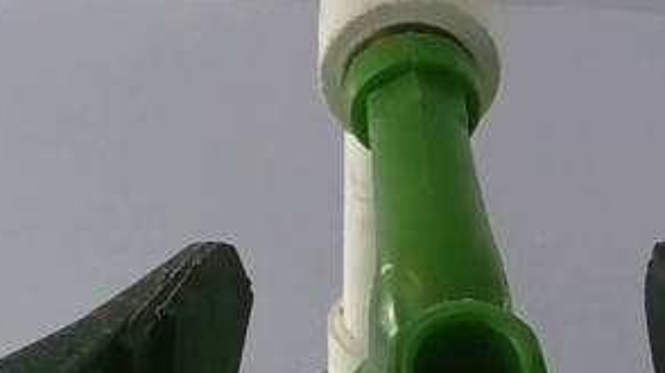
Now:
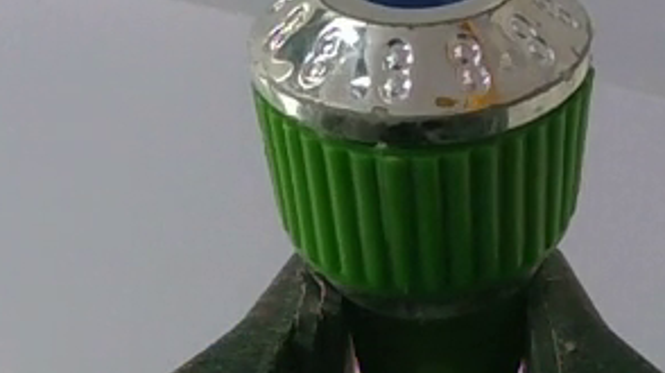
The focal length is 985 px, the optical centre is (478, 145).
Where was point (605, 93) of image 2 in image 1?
[584, 17]
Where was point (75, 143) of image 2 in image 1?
[74, 148]
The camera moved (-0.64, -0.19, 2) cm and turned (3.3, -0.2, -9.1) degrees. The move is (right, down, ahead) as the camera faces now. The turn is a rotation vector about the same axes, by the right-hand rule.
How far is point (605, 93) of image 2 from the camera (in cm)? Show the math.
Match in image 1: (584, 17)
Lens distortion: small
Without the rotation = (584, 17) rotated by (-3.3, 0.2, 9.1) degrees = (601, 93)
Shift in x = 601 - 605 = -4 px, too small to triangulate
Depth by eye ~ 94.9 cm
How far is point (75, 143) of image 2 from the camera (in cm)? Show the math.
Match in image 1: (74, 148)
Lens distortion: small
Without the rotation = (74, 148) rotated by (-3.3, 0.2, 9.1) degrees = (78, 141)
Shift in x = 78 - 75 = 3 px, too small to triangulate
Depth by eye ~ 82.8 cm
